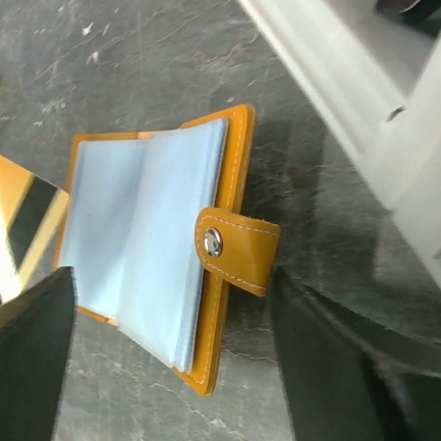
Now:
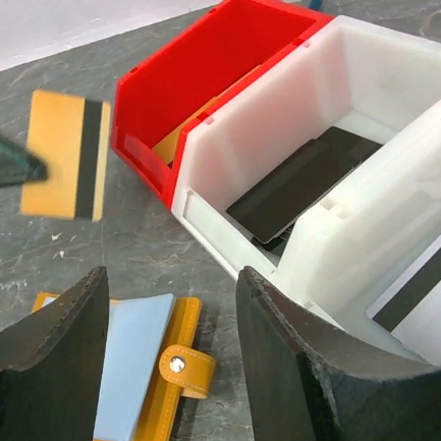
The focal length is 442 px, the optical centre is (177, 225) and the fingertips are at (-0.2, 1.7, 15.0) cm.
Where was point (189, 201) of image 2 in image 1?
out of view
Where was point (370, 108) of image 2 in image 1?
out of view
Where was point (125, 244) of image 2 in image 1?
[168, 33]
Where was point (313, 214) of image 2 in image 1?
out of view
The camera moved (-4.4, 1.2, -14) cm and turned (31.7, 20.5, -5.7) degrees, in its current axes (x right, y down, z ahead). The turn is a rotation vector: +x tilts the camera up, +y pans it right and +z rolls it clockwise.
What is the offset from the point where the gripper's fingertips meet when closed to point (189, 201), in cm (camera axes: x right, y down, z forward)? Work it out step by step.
Same point in image 1: out of view, so can't triangulate
Depth ≈ 31.4 cm
Right of the camera = (x − centre x) × depth ÷ focal length = (189 − 177) × 31.4 ÷ 442 = 0.9 cm
Down from the camera = (y − centre y) × depth ÷ focal length = (201 − 225) × 31.4 ÷ 442 = -1.7 cm
Offset = (right, down, depth) − fingertips = (0.9, -1.7, 31.4) − (-0.2, 1.7, 15.0) = (1.1, -3.4, 16.4) cm
Between the fingers? no
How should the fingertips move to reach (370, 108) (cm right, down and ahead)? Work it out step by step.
Same point in image 1: out of view, so can't triangulate
Depth ≈ 33.5 cm
Right of the camera ≈ 14.8 cm
Down from the camera ≈ -8.9 cm
Offset = (right, down, depth) − fingertips = (14.8, -8.9, 33.5) − (-0.2, 1.7, 15.0) = (15.0, -10.6, 18.5) cm
Between the fingers? no
